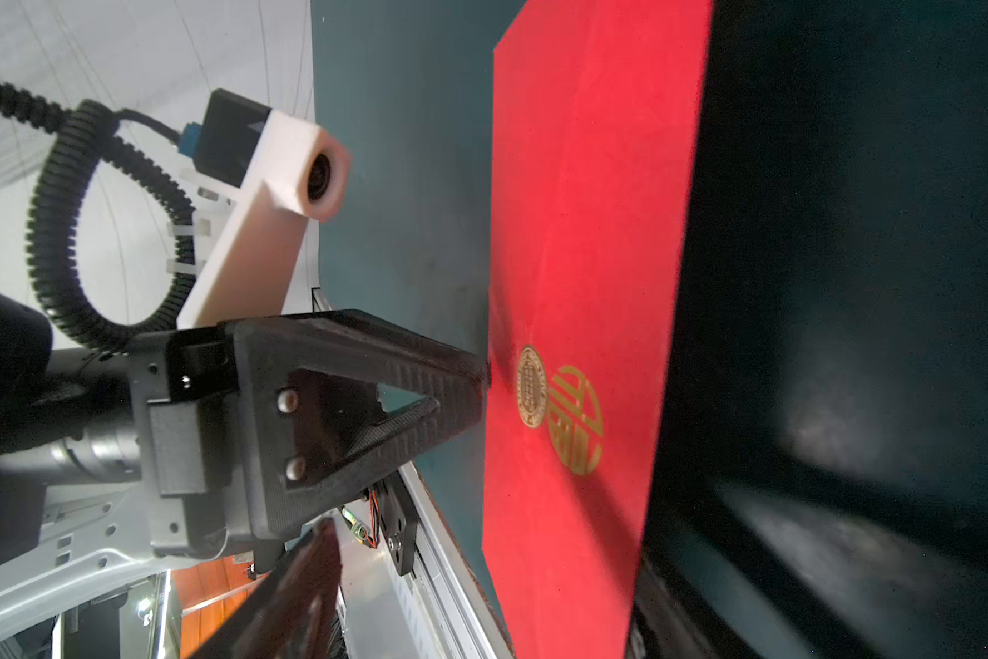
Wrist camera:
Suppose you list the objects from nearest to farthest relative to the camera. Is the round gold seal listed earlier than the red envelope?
No
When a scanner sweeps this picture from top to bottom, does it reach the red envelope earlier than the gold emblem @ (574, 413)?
Yes
